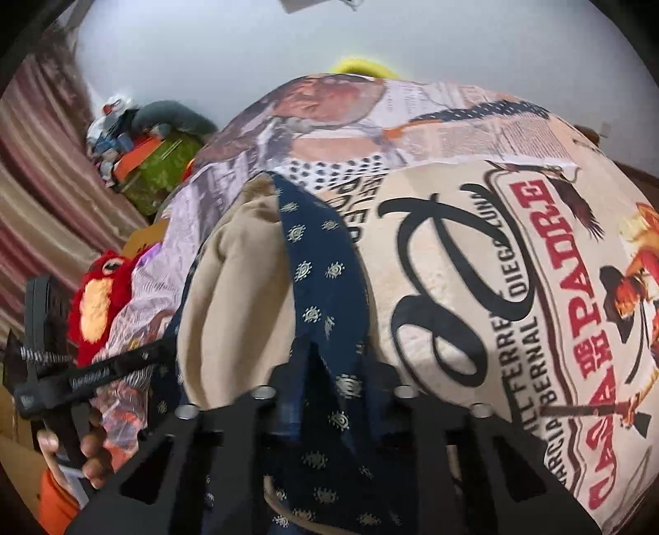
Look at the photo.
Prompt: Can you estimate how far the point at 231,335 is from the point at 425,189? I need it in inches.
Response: 6.6 inches

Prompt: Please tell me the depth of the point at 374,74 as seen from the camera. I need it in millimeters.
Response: 802 millimeters

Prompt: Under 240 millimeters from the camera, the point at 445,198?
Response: yes

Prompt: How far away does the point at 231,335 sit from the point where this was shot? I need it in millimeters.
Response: 130 millimeters

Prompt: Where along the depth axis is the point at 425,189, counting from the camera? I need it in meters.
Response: 0.177 meters

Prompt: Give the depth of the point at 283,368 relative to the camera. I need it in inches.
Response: 3.6 inches

